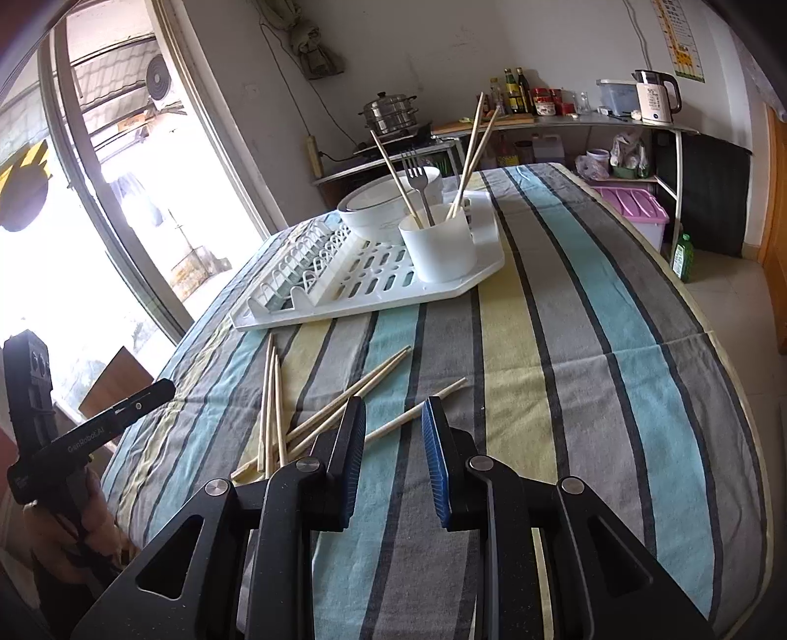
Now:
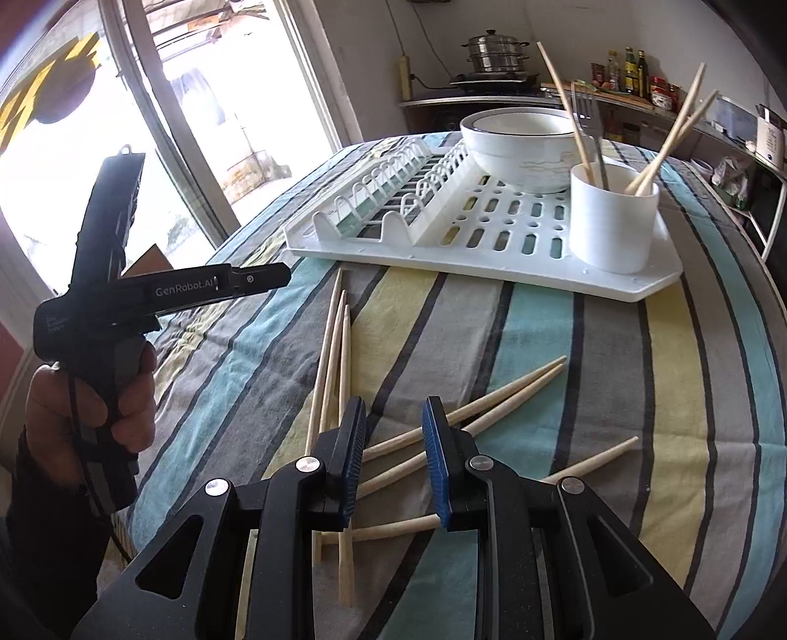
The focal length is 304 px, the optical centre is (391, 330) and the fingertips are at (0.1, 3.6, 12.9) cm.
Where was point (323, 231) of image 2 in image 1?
[256, 311]
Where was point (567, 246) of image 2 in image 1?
[415, 275]
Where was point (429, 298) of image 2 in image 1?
[326, 336]
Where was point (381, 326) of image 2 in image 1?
[298, 361]
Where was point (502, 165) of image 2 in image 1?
[370, 231]
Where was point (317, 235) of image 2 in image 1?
[252, 314]
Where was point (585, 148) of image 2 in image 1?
[411, 202]
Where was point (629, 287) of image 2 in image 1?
[454, 287]
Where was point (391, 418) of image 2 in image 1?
[307, 410]
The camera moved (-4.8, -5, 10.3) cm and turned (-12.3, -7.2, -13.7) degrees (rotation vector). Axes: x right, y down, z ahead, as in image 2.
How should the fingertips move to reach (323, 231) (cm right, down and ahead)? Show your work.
In image 1: (256, 311)
Lens distortion: too large to triangulate
Estimated depth ≈ 28.4 cm
Right of the camera ≈ -6.7 cm
Down from the camera ≈ -9.8 cm
Offset = (right, down, depth) − fingertips = (-6.7, -9.8, 28.4) − (0.1, 3.6, 12.9) = (-6.8, -13.4, 15.5) cm
Would the fingertips close on that exact spot? no
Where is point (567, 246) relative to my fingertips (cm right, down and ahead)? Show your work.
In image 1: (415, 275)
Lens distortion: too large to triangulate
Estimated depth ≈ 20.0 cm
Right of the camera ≈ 13.6 cm
Down from the camera ≈ -6.5 cm
Offset = (right, down, depth) − fingertips = (13.6, -6.5, 20.0) − (0.1, 3.6, 12.9) = (13.5, -10.1, 7.1) cm
Would the fingertips close on that exact spot? no
